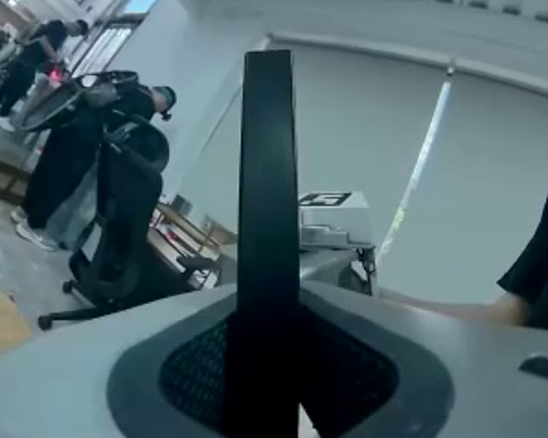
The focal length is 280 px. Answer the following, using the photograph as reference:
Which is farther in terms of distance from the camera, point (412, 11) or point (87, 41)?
point (87, 41)

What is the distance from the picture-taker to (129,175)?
103.6 centimetres

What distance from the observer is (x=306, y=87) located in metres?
2.188

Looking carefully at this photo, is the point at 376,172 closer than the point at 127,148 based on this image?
No

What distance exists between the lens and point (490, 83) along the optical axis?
1.555 meters

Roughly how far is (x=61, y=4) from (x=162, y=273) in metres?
7.909

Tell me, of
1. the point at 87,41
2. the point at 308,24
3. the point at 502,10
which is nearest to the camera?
the point at 502,10

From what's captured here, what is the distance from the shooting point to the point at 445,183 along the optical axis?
1.659m

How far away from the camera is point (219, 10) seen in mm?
2543

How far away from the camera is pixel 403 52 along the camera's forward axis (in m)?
1.778

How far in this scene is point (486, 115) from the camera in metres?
1.565

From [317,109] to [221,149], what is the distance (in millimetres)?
940

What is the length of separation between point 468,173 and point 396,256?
0.706m

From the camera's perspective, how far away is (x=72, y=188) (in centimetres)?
171.4

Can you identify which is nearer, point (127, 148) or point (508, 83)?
point (127, 148)

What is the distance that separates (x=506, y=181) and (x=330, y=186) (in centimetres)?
118.8

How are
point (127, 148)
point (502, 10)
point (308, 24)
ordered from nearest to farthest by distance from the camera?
point (127, 148), point (502, 10), point (308, 24)

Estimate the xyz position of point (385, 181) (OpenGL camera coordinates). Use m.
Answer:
(0.761, 0.234, -1.835)

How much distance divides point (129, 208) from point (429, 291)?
1709 mm

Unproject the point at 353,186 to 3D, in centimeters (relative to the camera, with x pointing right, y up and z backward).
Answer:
(56.4, 21.3, -192.9)

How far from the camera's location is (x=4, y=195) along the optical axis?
5.476 ft

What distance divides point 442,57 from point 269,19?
1.677 meters

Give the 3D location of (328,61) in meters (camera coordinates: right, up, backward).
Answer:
(0.494, 1.341, -2.126)
